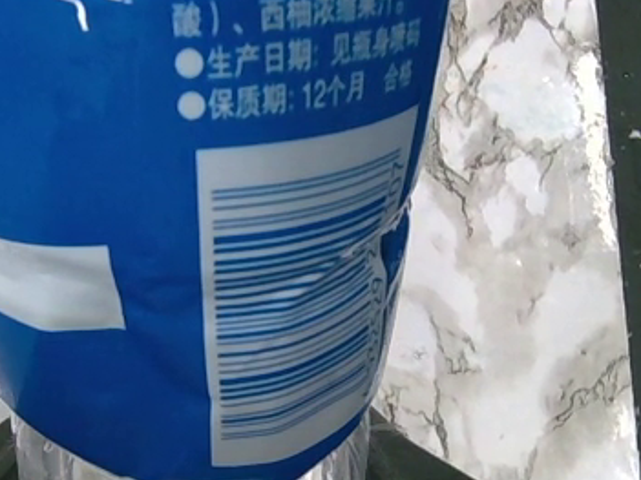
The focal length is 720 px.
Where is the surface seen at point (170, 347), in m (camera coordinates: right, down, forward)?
(-0.013, 0.009, 0.060)

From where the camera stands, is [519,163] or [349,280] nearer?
[349,280]

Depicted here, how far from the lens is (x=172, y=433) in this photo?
65mm

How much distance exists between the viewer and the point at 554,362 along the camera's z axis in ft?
1.046

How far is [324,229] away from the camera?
5.9 cm

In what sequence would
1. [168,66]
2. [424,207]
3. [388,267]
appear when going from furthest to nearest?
[424,207] > [388,267] > [168,66]

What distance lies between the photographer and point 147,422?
2.55 inches

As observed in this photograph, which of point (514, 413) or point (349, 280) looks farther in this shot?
point (514, 413)

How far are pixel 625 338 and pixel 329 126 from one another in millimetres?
295

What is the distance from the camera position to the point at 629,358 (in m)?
0.314

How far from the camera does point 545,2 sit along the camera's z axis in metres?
0.349

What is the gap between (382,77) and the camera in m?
0.057

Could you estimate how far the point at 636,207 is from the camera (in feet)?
1.082

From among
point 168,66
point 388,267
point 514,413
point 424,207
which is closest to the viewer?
point 168,66

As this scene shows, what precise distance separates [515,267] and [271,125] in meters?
0.291

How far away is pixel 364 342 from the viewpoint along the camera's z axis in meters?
0.070

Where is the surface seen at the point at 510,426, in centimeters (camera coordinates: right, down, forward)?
(8.2, 8.2, 31.7)

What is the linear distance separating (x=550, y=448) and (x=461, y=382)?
0.046m

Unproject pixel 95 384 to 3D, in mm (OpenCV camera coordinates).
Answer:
(-21, 13, 64)

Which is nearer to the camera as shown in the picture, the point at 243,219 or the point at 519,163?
the point at 243,219

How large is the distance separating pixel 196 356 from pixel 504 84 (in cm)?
31.0

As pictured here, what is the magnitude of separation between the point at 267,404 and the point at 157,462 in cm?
1.3
